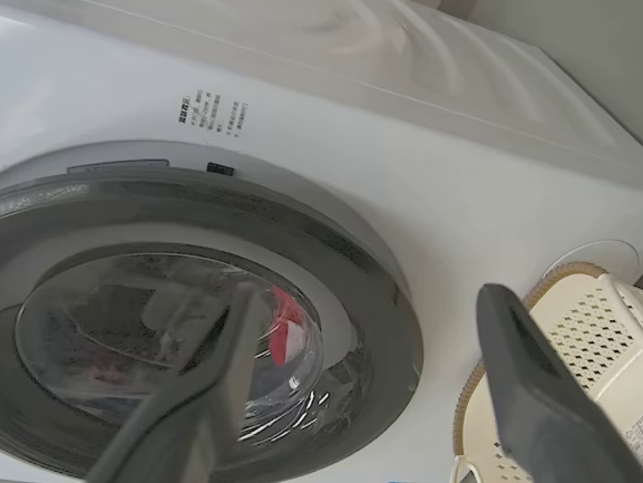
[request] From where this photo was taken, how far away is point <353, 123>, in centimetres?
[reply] Close to 42.1 cm.
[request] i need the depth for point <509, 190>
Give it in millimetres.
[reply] 469 mm.
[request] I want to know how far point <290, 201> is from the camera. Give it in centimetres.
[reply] The depth is 41.5 cm.
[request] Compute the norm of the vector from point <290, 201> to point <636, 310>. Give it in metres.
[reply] Close to 0.289 m.
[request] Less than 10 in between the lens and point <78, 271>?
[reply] No.
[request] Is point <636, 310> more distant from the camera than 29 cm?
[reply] Yes.
